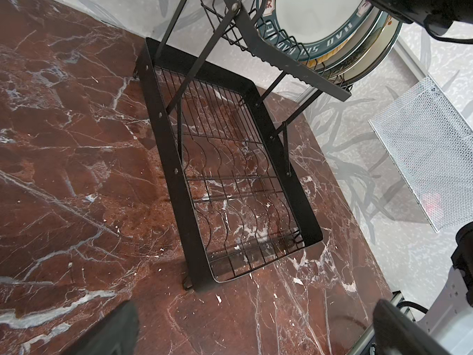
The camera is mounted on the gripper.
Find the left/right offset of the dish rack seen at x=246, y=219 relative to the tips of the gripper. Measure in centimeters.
1.7 centimeters to the left
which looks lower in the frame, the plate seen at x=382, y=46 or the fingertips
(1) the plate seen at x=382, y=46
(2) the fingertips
(2) the fingertips
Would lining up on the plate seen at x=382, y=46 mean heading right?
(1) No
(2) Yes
(2) Yes
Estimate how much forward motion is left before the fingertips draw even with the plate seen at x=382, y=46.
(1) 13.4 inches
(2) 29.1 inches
(1) 13.4 inches
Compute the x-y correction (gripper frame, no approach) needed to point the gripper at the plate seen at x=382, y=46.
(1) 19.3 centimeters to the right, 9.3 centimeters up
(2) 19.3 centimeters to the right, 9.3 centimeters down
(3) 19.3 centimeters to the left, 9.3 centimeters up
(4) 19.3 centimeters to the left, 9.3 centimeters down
(1) 19.3 centimeters to the right, 9.3 centimeters up
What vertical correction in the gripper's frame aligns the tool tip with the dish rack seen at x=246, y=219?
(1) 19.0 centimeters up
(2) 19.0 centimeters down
(2) 19.0 centimeters down
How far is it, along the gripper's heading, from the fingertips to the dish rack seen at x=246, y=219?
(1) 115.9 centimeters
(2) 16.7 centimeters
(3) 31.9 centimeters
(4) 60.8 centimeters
(3) 31.9 centimeters
